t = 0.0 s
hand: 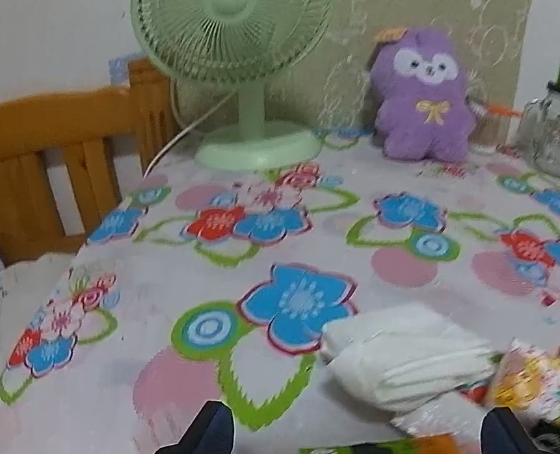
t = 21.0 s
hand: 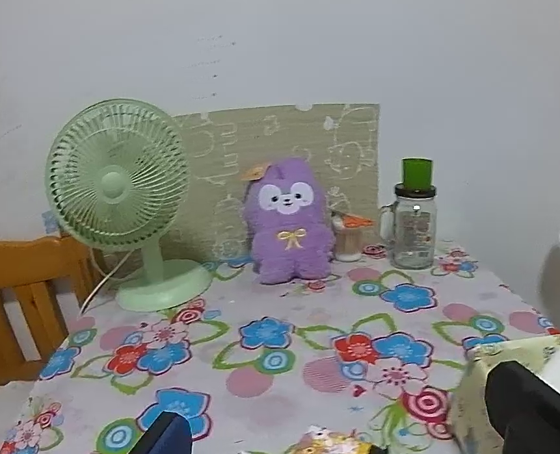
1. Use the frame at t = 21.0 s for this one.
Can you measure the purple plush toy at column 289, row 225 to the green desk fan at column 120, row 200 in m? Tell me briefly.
Straight line: 0.269 m.
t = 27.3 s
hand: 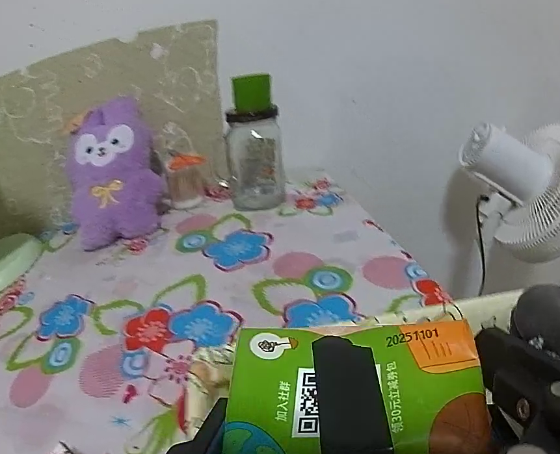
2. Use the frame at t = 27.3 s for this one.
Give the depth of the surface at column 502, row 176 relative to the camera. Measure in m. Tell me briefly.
0.604 m or so.
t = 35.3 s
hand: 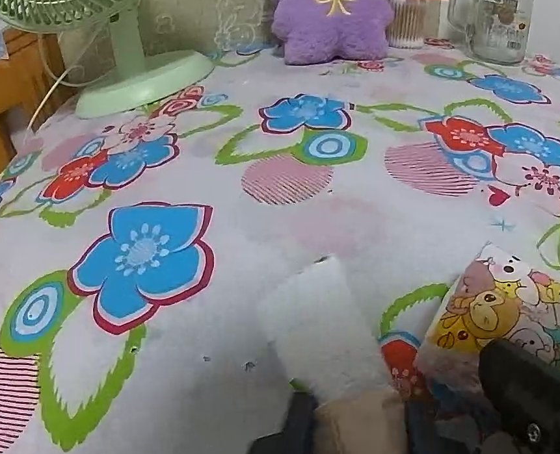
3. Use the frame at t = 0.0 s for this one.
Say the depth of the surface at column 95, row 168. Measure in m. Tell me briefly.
0.669 m.
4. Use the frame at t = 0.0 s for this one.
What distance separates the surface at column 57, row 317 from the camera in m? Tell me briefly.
Somewhere near 0.275 m.
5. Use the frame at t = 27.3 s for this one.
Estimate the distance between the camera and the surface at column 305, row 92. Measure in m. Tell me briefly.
0.650 m, roughly.
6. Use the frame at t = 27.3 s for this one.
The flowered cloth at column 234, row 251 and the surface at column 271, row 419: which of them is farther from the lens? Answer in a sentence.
The flowered cloth at column 234, row 251 is the farther one.
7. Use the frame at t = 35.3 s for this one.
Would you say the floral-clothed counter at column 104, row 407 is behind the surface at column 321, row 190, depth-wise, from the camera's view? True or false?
False.
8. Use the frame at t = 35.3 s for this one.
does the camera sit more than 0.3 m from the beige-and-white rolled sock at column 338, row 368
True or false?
False.
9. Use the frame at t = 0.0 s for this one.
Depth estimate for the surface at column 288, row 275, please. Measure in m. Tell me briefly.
Estimated at 0.303 m.
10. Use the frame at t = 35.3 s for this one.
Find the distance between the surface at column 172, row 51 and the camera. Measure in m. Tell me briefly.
Around 0.529 m.
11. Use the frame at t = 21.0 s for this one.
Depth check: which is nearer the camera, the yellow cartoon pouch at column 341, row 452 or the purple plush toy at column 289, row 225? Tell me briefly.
Should be the yellow cartoon pouch.
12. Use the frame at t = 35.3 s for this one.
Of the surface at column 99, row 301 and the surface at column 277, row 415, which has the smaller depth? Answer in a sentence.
The closer one is the surface at column 277, row 415.
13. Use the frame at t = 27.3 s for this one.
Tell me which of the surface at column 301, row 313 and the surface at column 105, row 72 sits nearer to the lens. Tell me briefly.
The surface at column 301, row 313, I think.
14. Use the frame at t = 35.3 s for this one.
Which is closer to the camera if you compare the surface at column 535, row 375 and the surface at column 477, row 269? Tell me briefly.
Closer: the surface at column 535, row 375
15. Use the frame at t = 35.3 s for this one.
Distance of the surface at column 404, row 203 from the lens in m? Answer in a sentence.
The depth is 0.201 m.
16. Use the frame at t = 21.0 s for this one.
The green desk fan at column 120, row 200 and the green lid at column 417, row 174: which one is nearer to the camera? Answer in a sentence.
The green desk fan sits closer.
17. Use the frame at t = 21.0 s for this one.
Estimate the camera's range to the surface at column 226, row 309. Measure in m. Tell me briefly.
0.577 m, roughly.
